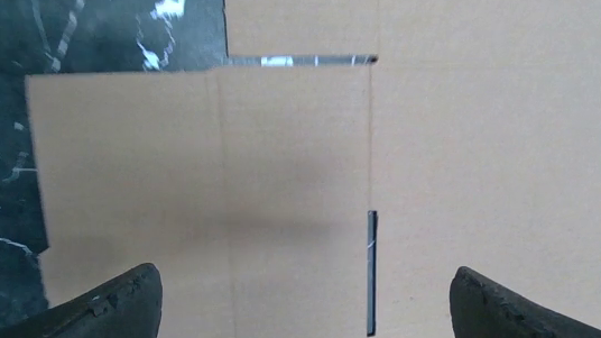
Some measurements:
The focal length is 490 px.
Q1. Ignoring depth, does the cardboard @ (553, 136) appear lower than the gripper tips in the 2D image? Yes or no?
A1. no

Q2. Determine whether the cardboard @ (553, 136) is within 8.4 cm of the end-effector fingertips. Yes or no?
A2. no

